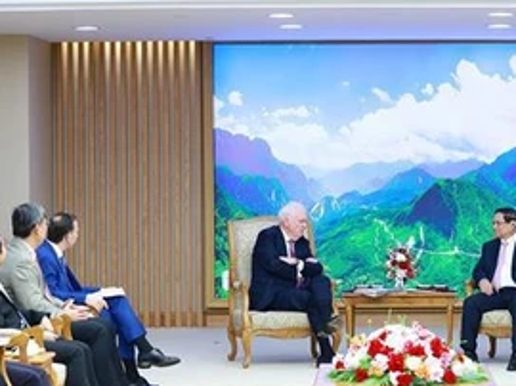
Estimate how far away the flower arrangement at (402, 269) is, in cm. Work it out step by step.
Edge pixels: (400, 245), (400, 289)
Real span ≈ 38.3 cm
Span in pixels = 289 - 245 = 44 px
Focal length ≈ 1760 px
Depth = focal length · real span / span in pixels = 1760 · 38.3 / 44 = 1532.0 cm
